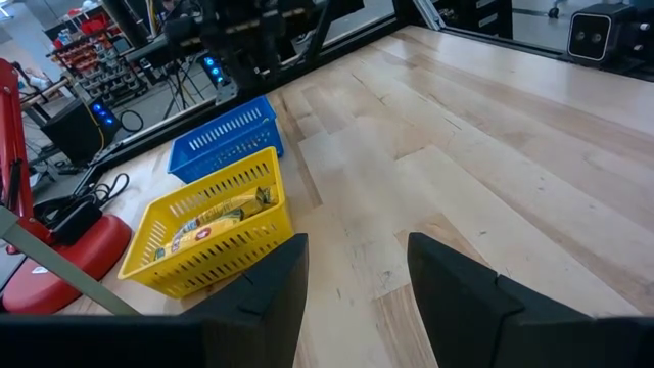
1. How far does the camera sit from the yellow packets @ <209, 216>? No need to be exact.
The distance from the camera to the yellow packets @ <209, 216> is 321 millimeters.
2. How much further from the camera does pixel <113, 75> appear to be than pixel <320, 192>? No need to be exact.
The depth of pixel <113, 75> exceeds that of pixel <320, 192> by 4690 millimeters.
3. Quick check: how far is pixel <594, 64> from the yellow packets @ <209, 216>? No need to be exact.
The segment joining pixel <594, 64> and the yellow packets @ <209, 216> has a length of 424 millimeters.
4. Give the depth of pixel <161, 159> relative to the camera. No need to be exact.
Pixel <161, 159> appears at a camera distance of 628 millimeters.
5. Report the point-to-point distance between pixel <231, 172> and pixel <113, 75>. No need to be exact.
Between pixel <231, 172> and pixel <113, 75>, the distance is 5947 millimeters.
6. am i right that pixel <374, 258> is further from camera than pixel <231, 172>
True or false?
False.
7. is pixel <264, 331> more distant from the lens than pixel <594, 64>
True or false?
False.
